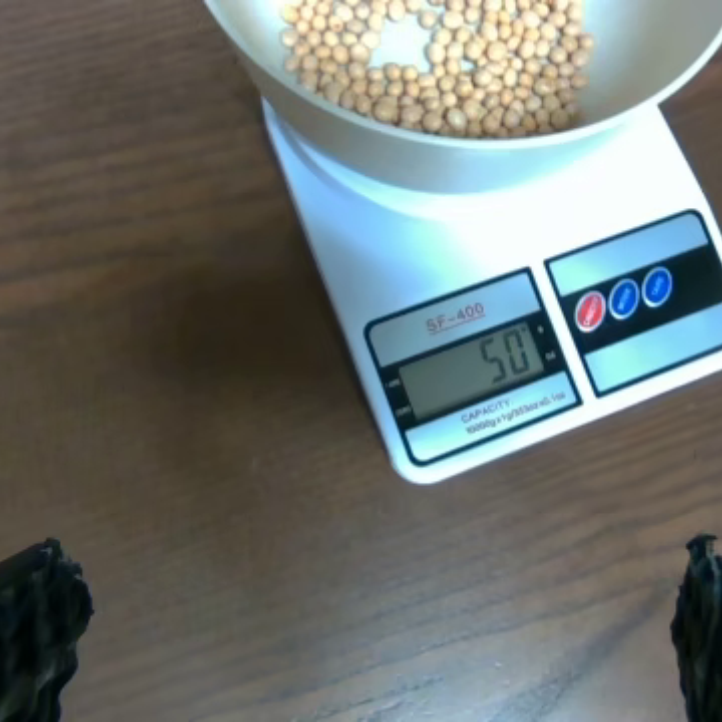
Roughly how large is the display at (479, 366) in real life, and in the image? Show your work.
True span ≈ 5.0 cm
Edges: (408, 394), (534, 346)
Apparent span = √((534 - 408)² + (394 - 346)²) = 135 px
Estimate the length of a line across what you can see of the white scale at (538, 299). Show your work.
True span ≈ 15.1 cm
Edges: (332, 301), (687, 164)
Apparent span = √((687 - 332)² + (301 - 164)²) = 381 px
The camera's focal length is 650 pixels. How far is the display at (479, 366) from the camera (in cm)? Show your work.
Depth = focal length × true span / apparent span = 650 × 5.0 / 135 = 24.1 cm
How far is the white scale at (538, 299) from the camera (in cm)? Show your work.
Depth = focal length × true span / apparent span = 650 × 15.1 / 381 = 25.8 cm
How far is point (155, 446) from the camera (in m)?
0.244
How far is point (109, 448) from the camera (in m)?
0.243
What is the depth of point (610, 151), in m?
0.256
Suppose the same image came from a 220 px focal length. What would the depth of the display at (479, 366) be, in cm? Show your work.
Depth = focal length × true span / apparent span = 220 × 5.0 / 135 = 8.1 cm
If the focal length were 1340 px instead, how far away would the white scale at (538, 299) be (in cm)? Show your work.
Depth = focal length × true span / apparent span = 1340 × 15.1 / 381 = 53.1 cm
